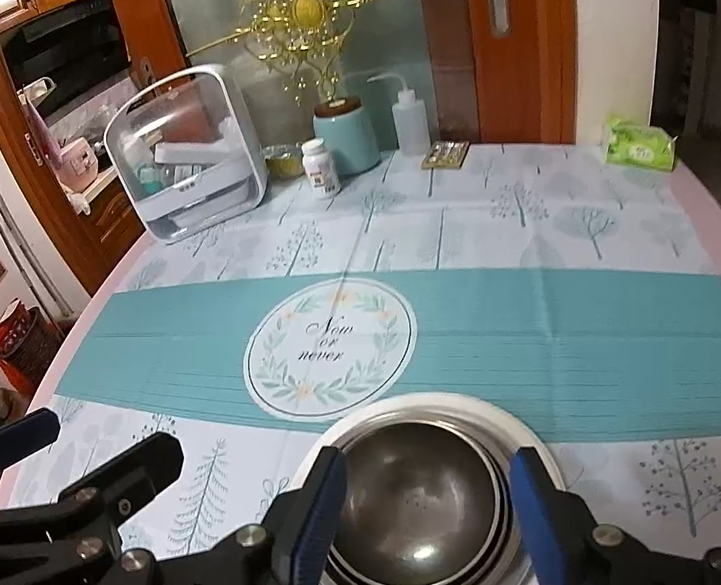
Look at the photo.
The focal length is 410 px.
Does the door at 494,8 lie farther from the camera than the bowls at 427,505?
Yep
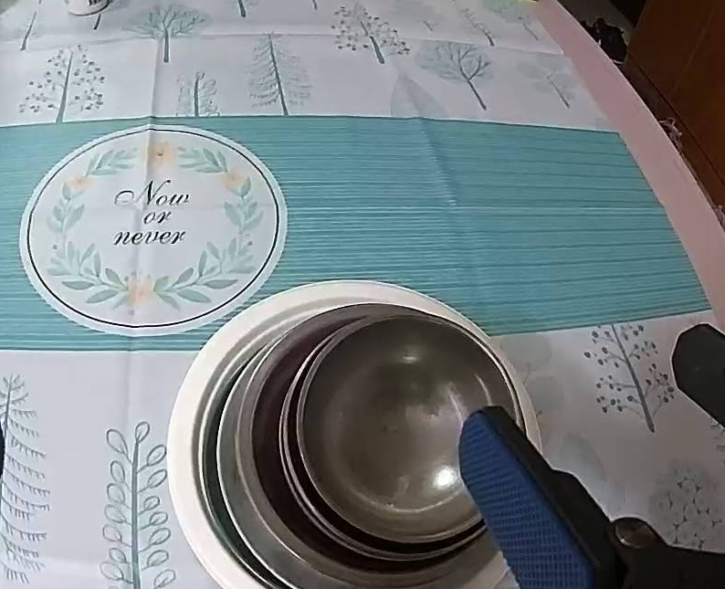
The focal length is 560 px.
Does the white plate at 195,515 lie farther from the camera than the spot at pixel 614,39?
Nope
